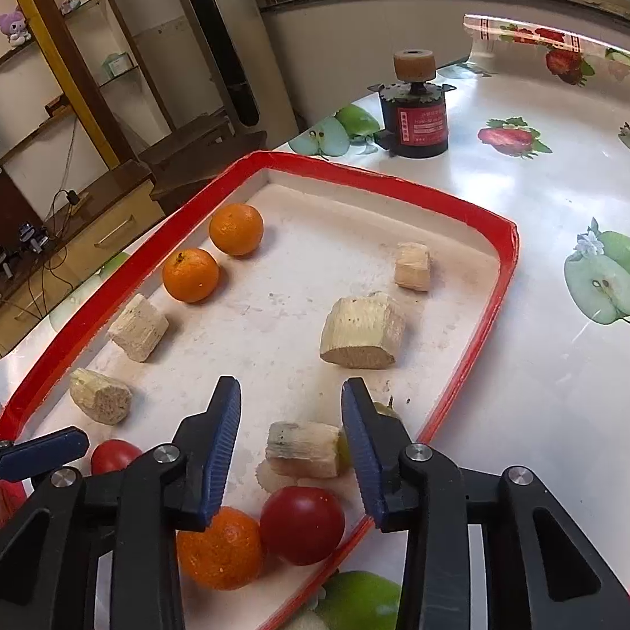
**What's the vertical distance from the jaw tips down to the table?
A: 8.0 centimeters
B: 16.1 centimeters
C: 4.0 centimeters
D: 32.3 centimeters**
C

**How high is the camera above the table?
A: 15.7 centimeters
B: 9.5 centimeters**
A

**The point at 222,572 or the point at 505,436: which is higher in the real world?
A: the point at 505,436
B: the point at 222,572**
B

